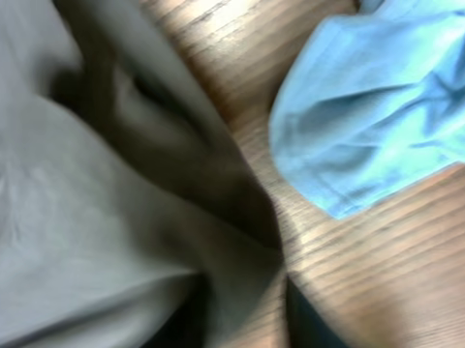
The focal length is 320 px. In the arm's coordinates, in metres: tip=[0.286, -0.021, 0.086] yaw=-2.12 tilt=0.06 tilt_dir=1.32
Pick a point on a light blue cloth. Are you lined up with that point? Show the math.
Light blue cloth: pixel (422, 75)
Going straight down, the gripper lands at: (254, 161)
Gap right in the picture: about 0.072 m
Gap up in the picture: about 0.053 m
Picture right, in the arm's axes = (cos(yaw), sin(yaw)) = (cos(-2.12), sin(-2.12)) = (-0.522, -0.853)
Picture up, in the arm's axes = (-sin(yaw), cos(yaw)) = (0.853, -0.522)
Move = gap right * picture right + gap up * picture up = 0.072 * (-0.522, -0.853) + 0.053 * (0.853, -0.522) = (0.008, -0.089) m
New position = tip + move = (0.286, -0.021) + (0.008, -0.089) = (0.294, -0.110) m
Length of the move = sqrt(0.008^2 + (-0.089)^2) = 0.089 m
Lined up (within 0.02 m)? 0.089 >= 0.02, so no
